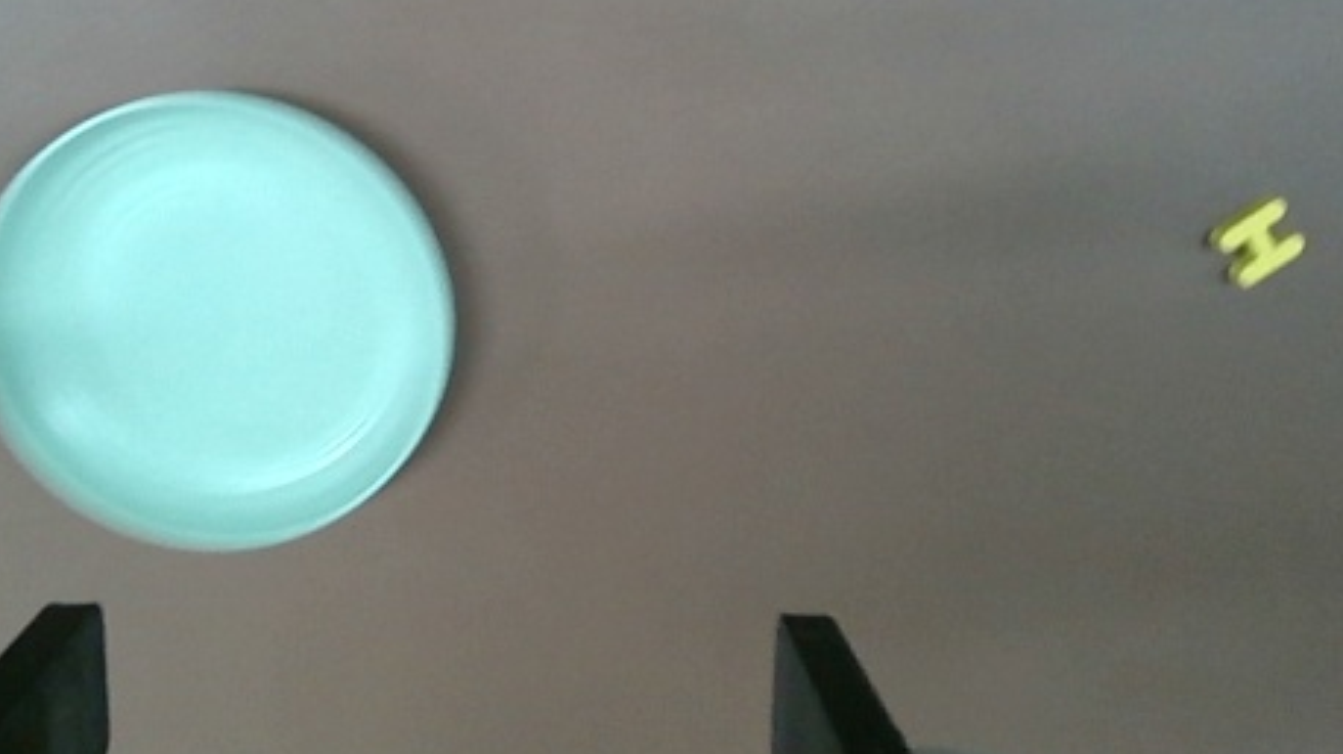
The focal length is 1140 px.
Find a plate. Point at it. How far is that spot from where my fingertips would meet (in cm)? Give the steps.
Where the fingertips would meet: at (442, 668), depth: about 16.4 cm
Plate: at (206, 297), depth: about 49.8 cm
Forward = object depth - fingertip depth = 49.8 - 16.4 = 33.4 cm
Right of the fingertips: about -12.4 cm
Down from the fingertips: about -3.6 cm
Straight-line distance = sqrt(forward^2 + right^2 + down^2) = sqrt(33.4^2 + (-12.4)^2 + (-3.6)^2) = 35.8 cm
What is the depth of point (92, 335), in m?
0.499
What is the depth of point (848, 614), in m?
0.555
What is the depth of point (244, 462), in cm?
51.4
